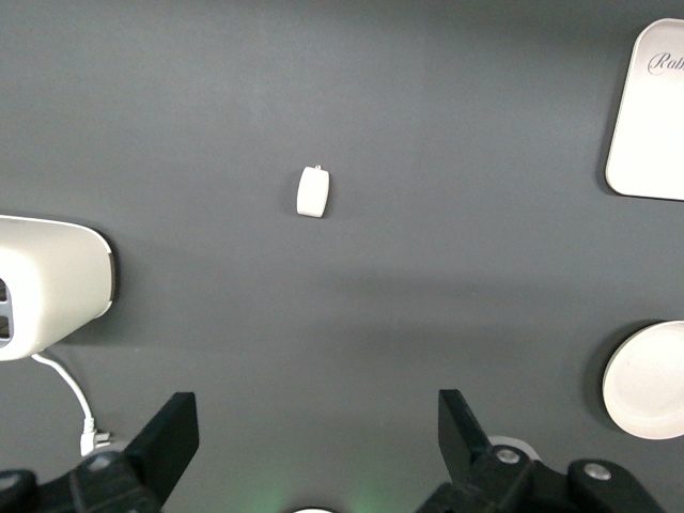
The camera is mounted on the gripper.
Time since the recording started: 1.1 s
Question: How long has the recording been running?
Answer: 1.1 seconds

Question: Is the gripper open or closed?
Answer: It's open.

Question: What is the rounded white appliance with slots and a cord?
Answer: It looks like a toaster.

Question: So how far away from us is the spot located at (313, 195) in this picture?
Answer: 53.5 cm

Question: What is the Euclidean distance between point (625, 475) and the plate located at (652, 379)?
Answer: 69.7 cm

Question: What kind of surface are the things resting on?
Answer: They are on a plain, dark grey surface.

Question: If I'm looking through this camera, how far away is the tray located at (652, 118)?
Answer: 55.1 cm

Question: Tell me the distance between the spot located at (313, 195) and the tray located at (652, 118).
Answer: 46.5 cm

